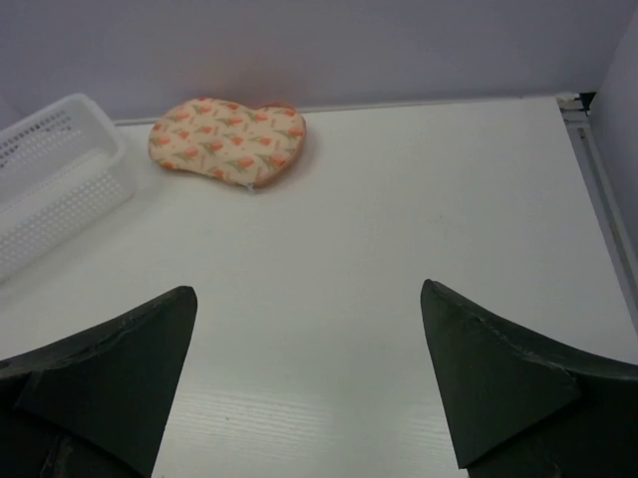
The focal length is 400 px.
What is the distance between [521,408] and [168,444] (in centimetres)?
48.5

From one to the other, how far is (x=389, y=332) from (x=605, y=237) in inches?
12.81

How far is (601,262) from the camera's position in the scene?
513 mm

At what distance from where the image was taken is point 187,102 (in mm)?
788

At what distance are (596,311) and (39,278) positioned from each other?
793mm

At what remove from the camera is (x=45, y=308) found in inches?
23.44

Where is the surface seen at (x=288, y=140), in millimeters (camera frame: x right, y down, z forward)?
(-55, -158, 673)

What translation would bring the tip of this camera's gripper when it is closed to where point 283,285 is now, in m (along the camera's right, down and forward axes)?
(-0.048, 0.051, 0.408)

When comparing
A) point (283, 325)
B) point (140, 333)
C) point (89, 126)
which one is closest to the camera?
point (140, 333)

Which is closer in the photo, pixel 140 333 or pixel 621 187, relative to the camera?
pixel 140 333

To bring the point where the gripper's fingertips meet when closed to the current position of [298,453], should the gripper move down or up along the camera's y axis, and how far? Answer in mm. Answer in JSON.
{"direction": "down", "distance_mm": 219}

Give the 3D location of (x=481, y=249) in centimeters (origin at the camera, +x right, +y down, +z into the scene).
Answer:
(22.0, 2.0, 54.9)

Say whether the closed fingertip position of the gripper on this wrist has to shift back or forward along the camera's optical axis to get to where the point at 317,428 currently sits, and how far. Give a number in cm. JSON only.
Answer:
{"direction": "forward", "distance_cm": 29.4}

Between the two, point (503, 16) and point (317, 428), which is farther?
point (503, 16)

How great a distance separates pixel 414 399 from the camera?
0.444m

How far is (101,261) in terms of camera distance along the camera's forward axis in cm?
63.4

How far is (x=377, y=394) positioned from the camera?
0.453 metres

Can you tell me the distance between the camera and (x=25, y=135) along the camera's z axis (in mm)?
753

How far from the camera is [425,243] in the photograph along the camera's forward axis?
22.31 inches

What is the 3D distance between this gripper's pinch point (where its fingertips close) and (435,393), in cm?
36.0

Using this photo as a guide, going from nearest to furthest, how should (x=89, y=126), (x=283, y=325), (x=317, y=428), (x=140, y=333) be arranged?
(x=140, y=333)
(x=317, y=428)
(x=283, y=325)
(x=89, y=126)

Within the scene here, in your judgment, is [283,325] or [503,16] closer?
[283,325]

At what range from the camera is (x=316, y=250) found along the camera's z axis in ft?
1.923

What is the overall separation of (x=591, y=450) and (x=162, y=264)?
0.619 m

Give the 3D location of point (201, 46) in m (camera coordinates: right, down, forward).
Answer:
(-0.213, -0.335, 0.712)

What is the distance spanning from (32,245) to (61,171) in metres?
0.233

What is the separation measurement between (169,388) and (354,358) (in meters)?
0.381
